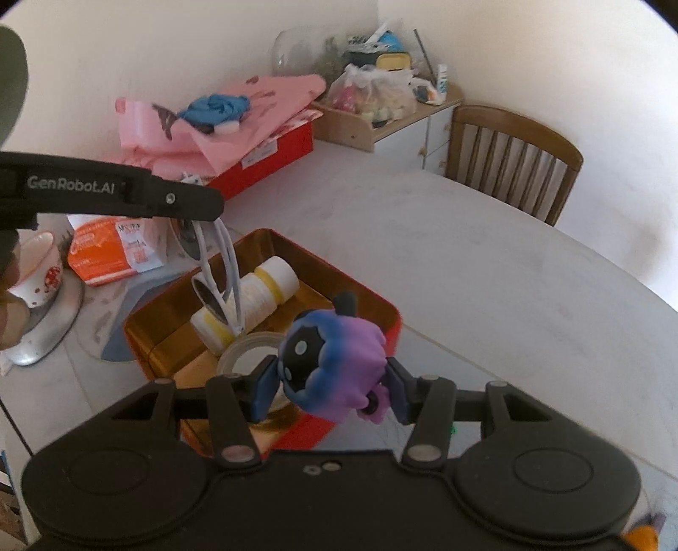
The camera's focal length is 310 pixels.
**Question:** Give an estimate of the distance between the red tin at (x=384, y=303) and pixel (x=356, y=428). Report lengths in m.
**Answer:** about 0.106 m

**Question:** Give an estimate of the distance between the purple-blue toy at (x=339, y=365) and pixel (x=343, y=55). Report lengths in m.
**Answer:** about 0.849 m

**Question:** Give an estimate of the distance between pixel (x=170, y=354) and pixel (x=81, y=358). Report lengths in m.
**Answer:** about 0.139 m

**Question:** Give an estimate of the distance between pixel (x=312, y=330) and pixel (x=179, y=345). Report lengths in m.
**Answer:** about 0.228 m

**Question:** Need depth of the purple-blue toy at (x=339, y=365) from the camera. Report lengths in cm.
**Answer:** about 11.6 cm

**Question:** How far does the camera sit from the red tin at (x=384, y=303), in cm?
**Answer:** about 25.4 cm

